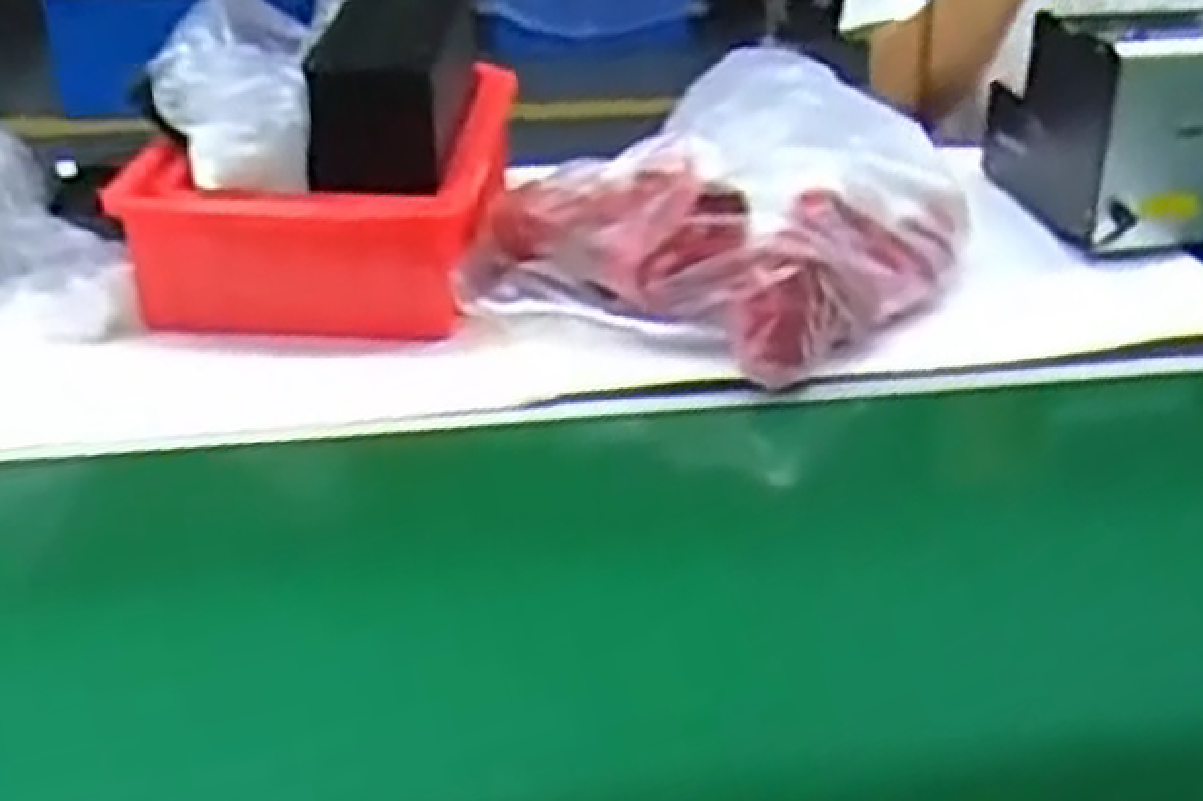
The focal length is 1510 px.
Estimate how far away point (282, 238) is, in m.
0.948
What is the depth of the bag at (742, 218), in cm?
92.5
